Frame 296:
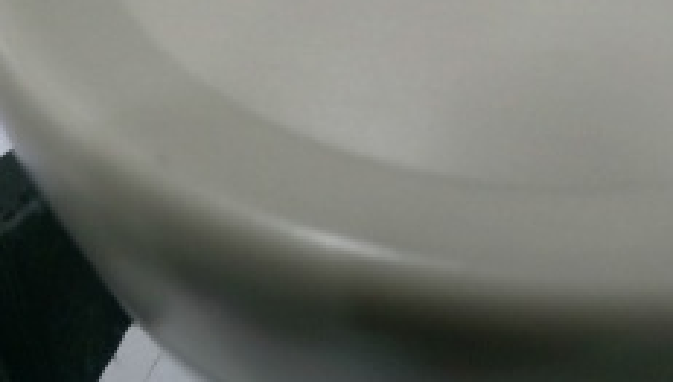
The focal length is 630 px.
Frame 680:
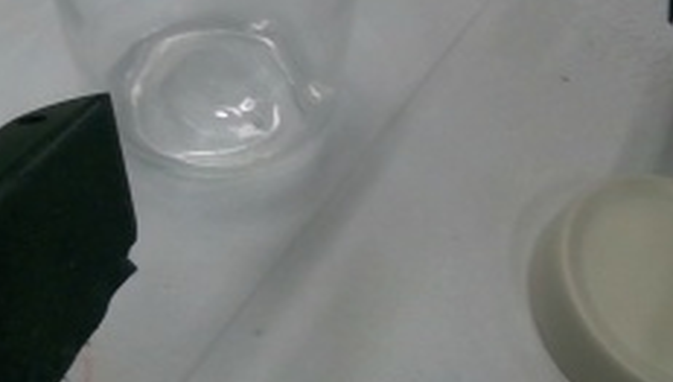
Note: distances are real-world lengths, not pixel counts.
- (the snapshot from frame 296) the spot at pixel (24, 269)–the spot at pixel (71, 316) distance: 1 centimetre
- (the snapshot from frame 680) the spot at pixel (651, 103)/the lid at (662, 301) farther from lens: the spot at pixel (651, 103)
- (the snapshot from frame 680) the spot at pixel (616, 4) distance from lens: 29 centimetres
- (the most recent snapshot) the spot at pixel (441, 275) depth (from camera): 20 centimetres
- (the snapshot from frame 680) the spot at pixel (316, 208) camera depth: 21 centimetres
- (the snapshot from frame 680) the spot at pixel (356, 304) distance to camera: 19 centimetres
